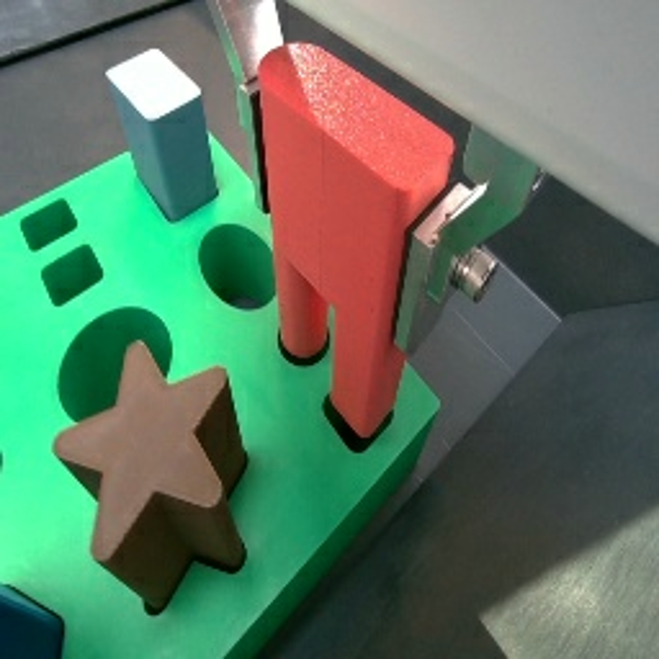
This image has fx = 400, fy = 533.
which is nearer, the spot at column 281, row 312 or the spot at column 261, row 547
The spot at column 261, row 547.
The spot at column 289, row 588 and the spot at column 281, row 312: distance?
Approx. 87 mm.
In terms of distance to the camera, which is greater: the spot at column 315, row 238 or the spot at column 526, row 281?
The spot at column 526, row 281.
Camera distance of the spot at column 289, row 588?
Approx. 158 mm.
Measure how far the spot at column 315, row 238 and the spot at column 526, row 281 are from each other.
Approx. 216 mm.
